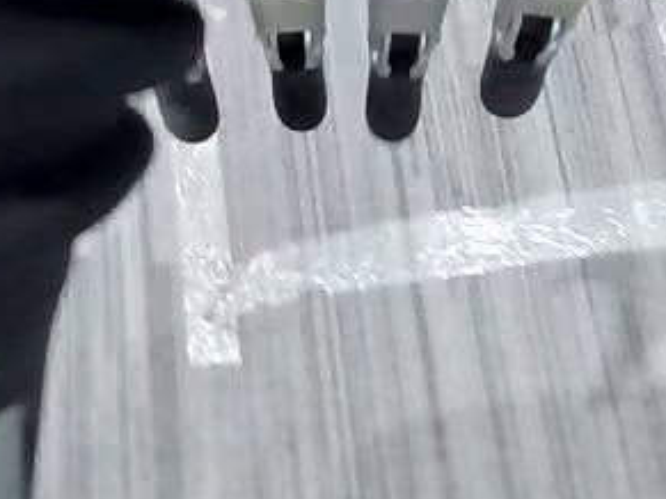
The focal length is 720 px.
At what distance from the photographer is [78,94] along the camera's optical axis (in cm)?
6.3

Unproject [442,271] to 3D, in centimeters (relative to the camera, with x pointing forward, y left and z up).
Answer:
(63.4, -9.4, -1.8)

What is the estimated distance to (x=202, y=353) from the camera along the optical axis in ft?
2.38

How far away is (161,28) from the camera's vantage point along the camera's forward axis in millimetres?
66

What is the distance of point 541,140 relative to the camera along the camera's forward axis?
1.988ft

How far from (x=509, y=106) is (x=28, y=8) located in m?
0.16

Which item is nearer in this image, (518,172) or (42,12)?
(42,12)

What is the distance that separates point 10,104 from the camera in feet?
0.19

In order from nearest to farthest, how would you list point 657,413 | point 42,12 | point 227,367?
point 42,12 → point 657,413 → point 227,367

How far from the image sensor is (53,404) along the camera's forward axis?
800 millimetres

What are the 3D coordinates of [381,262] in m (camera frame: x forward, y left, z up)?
(0.654, -0.042, -0.011)

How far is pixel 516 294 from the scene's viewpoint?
0.61 meters

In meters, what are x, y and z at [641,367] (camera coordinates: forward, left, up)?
(0.581, -0.237, -0.089)

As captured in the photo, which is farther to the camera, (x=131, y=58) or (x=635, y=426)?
(x=635, y=426)

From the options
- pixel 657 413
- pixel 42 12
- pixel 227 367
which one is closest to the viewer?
pixel 42 12

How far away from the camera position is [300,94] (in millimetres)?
171

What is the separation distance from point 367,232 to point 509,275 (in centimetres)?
12.9

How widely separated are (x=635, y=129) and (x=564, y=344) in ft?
0.59

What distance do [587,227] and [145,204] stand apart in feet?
1.43

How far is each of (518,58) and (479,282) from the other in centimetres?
46.1

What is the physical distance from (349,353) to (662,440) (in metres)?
0.26

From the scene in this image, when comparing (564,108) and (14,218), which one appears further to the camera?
(564,108)

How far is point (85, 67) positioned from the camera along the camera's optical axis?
6.2 centimetres
